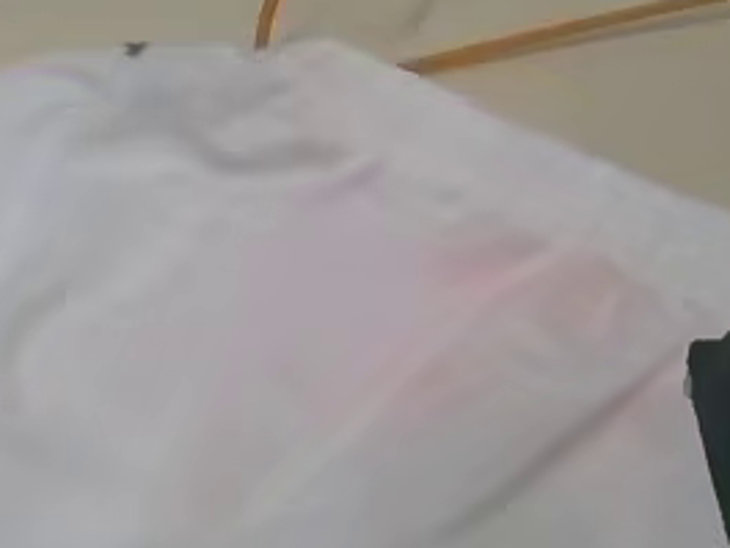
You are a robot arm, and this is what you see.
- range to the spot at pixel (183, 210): 0.29 m
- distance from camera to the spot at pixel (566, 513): 0.22 m
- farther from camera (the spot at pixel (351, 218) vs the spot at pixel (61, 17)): the spot at pixel (61, 17)
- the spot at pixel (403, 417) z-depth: 0.23 m
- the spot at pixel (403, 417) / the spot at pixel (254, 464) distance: 0.03 m
